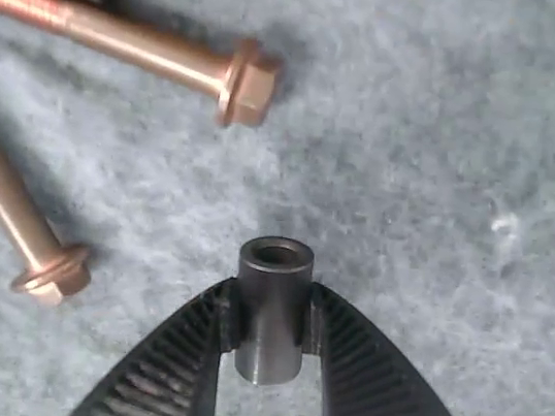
Operator: Where along the depth axis is the black sleeve at x=272, y=319, counting from the camera?
Robot: About 11.1 cm
Operator: Where along the depth axis is the spot at pixel x=166, y=265, counting from the camera?
Robot: About 13.4 cm
Operator: Where along the depth axis is the spot at pixel x=412, y=272, counting from the camera?
Robot: About 12.9 cm
Operator: Where along the depth axis is the spot at pixel x=321, y=332, counting from the camera?
Robot: About 10.9 cm
Operator: Where along the depth axis is the spot at pixel x=450, y=186, counting from the camera?
Robot: About 12.0 cm
